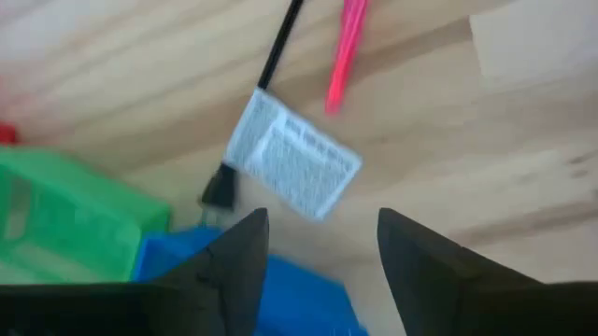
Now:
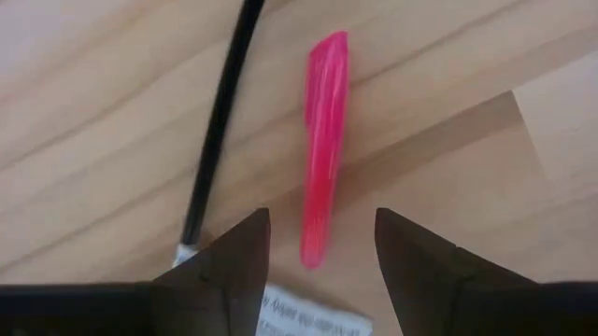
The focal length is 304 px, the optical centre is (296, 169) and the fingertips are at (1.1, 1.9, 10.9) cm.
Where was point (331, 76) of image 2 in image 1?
out of view
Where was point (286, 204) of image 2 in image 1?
[321, 75]
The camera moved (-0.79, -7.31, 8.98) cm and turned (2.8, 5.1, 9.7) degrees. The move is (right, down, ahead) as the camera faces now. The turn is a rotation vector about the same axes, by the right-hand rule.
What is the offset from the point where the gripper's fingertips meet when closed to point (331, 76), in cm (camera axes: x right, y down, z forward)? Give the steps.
In image 1: out of view, so can't triangulate
Depth ≈ 11.3 cm
Right of the camera = (x - centre x) × depth / focal length = (331 - 296) × 11.3 / 304 = 1.3 cm
Down from the camera = (y - centre y) × depth / focal length = (76 - 169) × 11.3 / 304 = -3.5 cm
From the fingertips = (right, down, depth) - fingertips = (1.3, -3.5, 11.3) - (1.1, 1.9, 10.9) = (0.2, -5.4, 0.4) cm
If I closed now, would that point be between the fingertips? no
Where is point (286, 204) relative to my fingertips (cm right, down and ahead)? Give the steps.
In image 1: (321, 75)
Lens distortion: small
Corrected for the turn = (321, 75) rotated by (-2.8, -5.1, -9.7) degrees = (279, 91)
Parallax in y = 91 - 204 = -113 px
Pixels from centre = 91 - 169 = -78 px
Depth = (focal length × move down - pixels from centre × move ahead) / parallax = (304 × (-7.31) - (-78) × 8.98) / (-113) = (-2222.24 - (-700.44)) / (-113) = -1521.8 / (-113) = 13.5 cm
Right of the camera = (x - centre x) × depth / focal length = (286 - 296) × 13.5 / 304 = -0.4 cm
Down from the camera = (y - centre y) × depth / focal length = (204 - 169) × 13.5 / 304 = 1.6 cm
From the fingertips = (right, down, depth) - fingertips = (-0.4, 1.6, 13.5) - (1.1, 1.9, 10.9) = (-1.5, -0.3, 2.6) cm
If I closed now, would that point be between the fingertips? no
